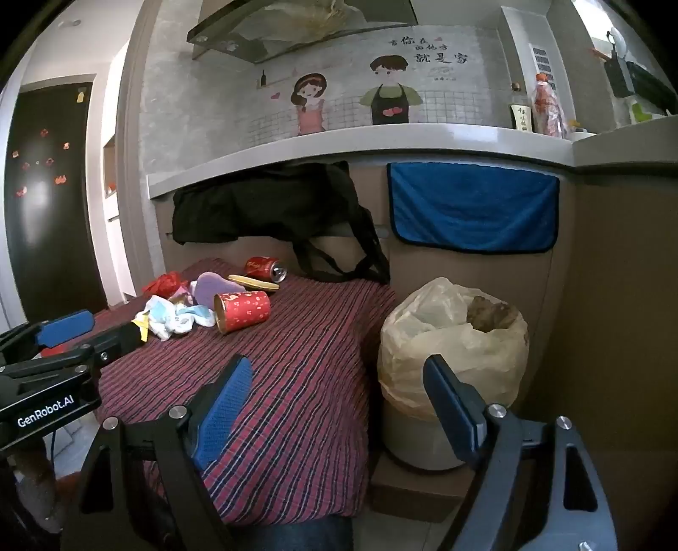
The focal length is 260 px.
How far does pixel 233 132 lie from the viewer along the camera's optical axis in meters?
1.18

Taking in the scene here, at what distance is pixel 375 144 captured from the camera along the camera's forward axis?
462mm

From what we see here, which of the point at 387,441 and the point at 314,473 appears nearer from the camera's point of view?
the point at 314,473

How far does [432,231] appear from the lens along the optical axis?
1.616 feet

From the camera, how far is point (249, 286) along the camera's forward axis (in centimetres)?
49.2

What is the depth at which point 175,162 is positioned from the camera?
0.91 m

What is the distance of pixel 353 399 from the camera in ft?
1.23

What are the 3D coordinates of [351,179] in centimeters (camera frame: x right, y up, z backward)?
(2.8, 21.3, -48.9)

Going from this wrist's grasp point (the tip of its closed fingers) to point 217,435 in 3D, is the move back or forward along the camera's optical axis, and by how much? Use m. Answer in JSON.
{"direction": "back", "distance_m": 0.060}

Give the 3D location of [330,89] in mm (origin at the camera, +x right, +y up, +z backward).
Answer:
(-29, 925, -963)

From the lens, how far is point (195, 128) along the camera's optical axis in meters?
0.95

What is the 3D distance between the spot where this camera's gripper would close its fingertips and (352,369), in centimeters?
28.1

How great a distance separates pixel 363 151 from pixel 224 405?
0.53 m

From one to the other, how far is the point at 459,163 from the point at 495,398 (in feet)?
1.39

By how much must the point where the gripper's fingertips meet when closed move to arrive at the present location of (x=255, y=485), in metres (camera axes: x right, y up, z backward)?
(-0.079, -0.153, -0.057)

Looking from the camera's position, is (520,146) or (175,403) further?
(520,146)

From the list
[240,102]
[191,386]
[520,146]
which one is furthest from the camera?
[240,102]

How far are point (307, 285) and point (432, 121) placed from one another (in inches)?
33.99

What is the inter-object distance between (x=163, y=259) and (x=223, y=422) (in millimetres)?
1144

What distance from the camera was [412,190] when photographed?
0.48 m

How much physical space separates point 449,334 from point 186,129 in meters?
1.31

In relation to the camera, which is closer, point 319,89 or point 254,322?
point 254,322

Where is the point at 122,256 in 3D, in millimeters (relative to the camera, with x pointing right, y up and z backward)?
(-1773, 251, -1607)

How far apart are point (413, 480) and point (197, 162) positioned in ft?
4.68

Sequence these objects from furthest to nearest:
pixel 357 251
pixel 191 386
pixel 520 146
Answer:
pixel 357 251
pixel 520 146
pixel 191 386

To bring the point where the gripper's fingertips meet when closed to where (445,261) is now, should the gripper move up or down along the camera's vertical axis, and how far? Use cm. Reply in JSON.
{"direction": "up", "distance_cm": 9.0}

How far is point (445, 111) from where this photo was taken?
82.3 cm
